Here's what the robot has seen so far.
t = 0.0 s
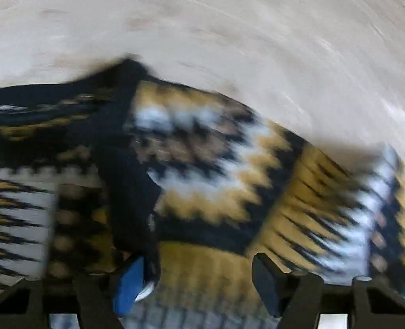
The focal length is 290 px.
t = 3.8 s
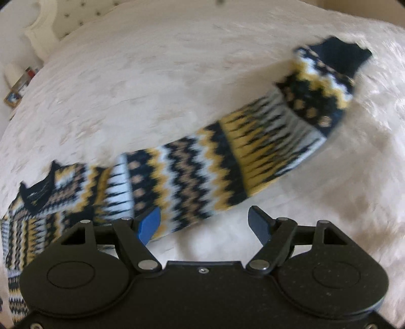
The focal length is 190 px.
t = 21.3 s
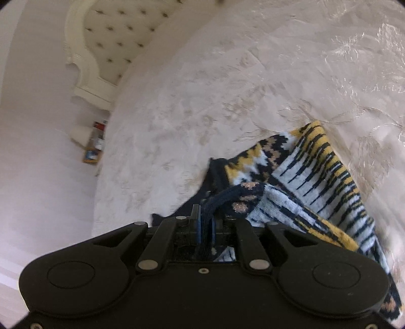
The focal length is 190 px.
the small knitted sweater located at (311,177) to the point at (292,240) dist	11 cm
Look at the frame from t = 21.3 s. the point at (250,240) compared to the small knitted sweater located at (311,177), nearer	the point at (250,240)
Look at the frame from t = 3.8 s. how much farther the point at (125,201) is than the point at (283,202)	5 cm
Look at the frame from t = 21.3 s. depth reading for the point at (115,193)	58 cm
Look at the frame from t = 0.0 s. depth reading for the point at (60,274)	15 cm
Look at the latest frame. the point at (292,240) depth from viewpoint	7 cm
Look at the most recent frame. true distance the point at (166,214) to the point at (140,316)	27 cm
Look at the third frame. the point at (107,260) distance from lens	5 cm
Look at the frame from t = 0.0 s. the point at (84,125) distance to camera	19 cm
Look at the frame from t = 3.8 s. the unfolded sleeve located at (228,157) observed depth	20 cm
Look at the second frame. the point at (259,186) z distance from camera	17 cm
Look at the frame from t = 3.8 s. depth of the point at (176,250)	17 cm
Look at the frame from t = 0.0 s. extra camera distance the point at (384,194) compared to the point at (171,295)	3 cm
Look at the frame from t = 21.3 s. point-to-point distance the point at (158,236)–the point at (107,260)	3 cm
